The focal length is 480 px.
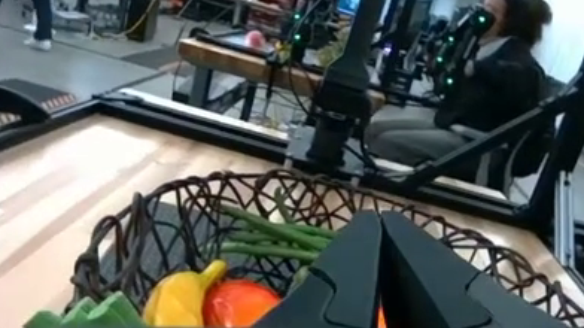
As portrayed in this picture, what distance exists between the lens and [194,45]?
69.06 inches

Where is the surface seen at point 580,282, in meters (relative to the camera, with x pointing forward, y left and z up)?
(0.604, -0.381, -0.157)

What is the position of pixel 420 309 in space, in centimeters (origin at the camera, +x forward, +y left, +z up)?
(7.0, -1.9, -2.1)

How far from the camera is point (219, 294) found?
0.310 metres

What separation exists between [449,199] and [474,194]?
81mm

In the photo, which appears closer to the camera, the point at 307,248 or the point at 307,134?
the point at 307,248

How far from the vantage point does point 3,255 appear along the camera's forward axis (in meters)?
0.404

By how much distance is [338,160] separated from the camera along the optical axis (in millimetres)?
753

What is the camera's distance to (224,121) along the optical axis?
33.60 inches

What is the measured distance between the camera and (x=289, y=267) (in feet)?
1.218

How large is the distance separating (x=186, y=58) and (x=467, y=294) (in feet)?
5.887

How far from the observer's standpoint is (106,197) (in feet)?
1.744

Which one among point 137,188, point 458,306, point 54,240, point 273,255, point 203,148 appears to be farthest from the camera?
point 203,148

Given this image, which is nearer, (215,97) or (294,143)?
(294,143)

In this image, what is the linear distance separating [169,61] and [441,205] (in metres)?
4.698

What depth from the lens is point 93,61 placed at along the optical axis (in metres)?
4.445

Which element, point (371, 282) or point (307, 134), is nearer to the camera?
point (371, 282)

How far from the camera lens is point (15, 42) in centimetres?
440.3

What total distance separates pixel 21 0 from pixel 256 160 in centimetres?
590.5

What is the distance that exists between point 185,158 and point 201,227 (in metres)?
0.336

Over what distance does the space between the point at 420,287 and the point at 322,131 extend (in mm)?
685

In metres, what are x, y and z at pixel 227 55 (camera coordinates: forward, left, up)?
(1.731, 0.226, 0.384)

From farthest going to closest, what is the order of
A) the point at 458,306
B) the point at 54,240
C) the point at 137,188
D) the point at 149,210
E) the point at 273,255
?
the point at 137,188 → the point at 54,240 → the point at 273,255 → the point at 149,210 → the point at 458,306
